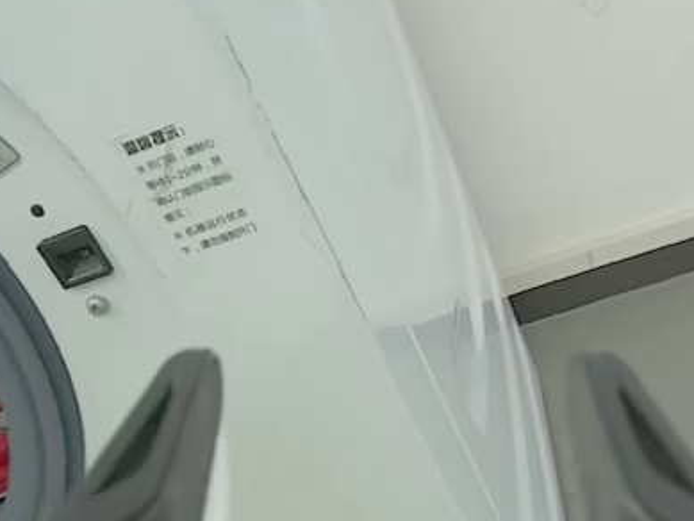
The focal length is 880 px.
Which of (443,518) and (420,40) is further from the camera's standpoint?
(420,40)

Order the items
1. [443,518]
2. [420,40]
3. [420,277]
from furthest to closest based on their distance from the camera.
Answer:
[420,40]
[420,277]
[443,518]

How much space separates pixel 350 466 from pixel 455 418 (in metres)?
0.085

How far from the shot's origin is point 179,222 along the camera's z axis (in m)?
0.315

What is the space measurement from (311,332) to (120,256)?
0.081 meters

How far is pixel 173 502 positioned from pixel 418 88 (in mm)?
708

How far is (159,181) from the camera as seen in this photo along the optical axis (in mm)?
308

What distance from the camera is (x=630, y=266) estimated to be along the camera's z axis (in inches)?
38.96

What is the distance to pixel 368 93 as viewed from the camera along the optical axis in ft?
1.626

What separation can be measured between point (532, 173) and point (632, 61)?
153 millimetres

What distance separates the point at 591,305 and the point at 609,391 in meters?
0.946

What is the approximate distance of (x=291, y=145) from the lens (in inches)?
12.36

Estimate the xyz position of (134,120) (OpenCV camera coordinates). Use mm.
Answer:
(-70, -46, 298)

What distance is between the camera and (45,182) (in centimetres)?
33.4

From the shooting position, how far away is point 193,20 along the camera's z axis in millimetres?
281

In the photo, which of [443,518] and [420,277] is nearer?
[443,518]

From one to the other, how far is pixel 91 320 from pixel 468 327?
0.281 meters

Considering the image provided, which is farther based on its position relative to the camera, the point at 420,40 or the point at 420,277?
the point at 420,40

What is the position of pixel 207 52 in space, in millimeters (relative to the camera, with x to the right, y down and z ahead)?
(-44, -66, 285)

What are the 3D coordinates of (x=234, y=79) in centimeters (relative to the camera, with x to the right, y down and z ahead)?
(-3.6, -5.8, 29.0)

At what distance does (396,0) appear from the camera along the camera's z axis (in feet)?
2.862

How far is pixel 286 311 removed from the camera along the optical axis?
0.331 meters

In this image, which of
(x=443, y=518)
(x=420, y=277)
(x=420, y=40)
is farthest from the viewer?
(x=420, y=40)
